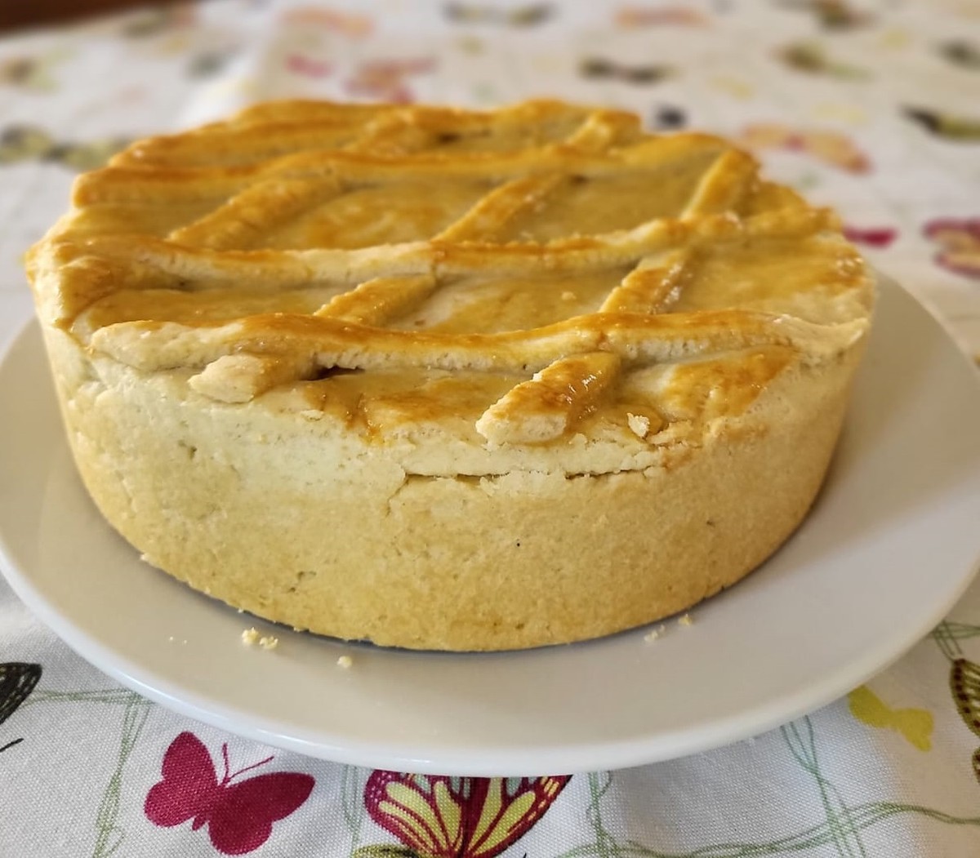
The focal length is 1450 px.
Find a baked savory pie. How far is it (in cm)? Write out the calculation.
Location: (452, 366)
Opposite edges: (46, 343), (846, 384)
Size in the image = sqrt((846 - 46)**2 + (384 - 343)**2) = 801 px
True size ~ 19.5 cm
Depth = focal length * true size / size in the image = 1450 * 19.5 / 801 = 35.3 cm
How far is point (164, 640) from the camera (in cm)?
33.7
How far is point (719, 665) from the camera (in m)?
0.335
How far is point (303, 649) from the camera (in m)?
0.342
